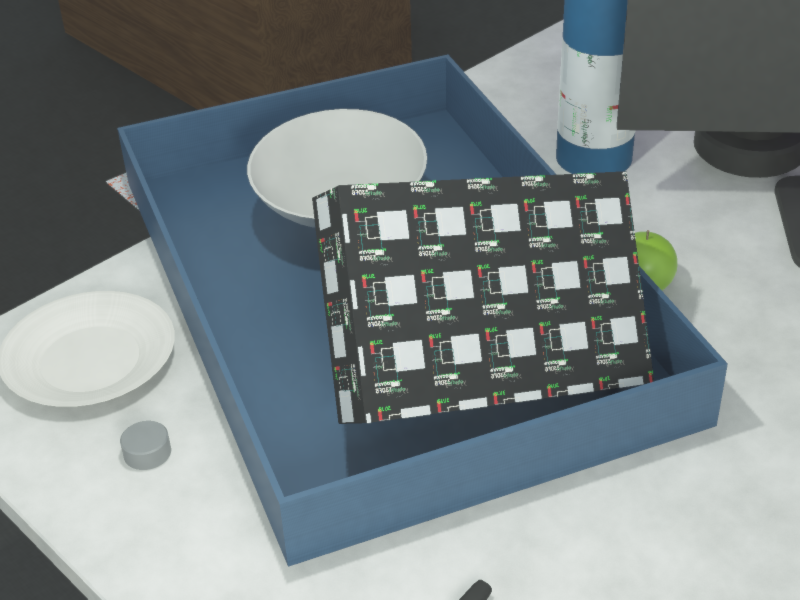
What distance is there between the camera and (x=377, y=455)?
110.7 cm

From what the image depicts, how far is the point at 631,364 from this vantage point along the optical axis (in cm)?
110.8

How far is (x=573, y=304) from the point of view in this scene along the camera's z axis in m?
1.088

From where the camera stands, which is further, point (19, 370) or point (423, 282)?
point (19, 370)

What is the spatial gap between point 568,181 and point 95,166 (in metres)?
1.769

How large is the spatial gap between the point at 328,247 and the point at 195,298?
0.642ft

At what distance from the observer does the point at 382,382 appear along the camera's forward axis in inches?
39.46

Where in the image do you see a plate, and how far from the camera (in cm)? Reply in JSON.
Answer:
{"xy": [86, 348], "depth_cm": 123.0}

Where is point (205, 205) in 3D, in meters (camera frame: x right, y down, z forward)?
(-0.217, -0.105, 1.412)

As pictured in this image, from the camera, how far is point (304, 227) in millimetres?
1374

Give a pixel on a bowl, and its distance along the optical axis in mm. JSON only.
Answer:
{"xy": [331, 158], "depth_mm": 1364}

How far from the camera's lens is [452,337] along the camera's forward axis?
1.033 metres

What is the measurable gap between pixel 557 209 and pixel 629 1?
248 millimetres

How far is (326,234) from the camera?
103.2 cm

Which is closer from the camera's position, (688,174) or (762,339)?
(762,339)

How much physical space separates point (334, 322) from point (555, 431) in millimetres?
203

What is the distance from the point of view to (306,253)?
4.388ft

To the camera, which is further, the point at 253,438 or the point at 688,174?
the point at 688,174

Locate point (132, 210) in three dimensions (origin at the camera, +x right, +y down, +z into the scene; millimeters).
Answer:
(-537, -180, 2542)
